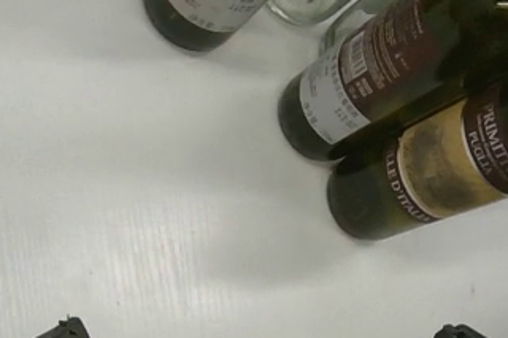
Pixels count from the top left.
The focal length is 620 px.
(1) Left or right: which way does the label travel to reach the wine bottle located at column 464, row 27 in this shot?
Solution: right
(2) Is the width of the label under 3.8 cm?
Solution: No.
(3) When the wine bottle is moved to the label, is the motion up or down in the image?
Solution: down
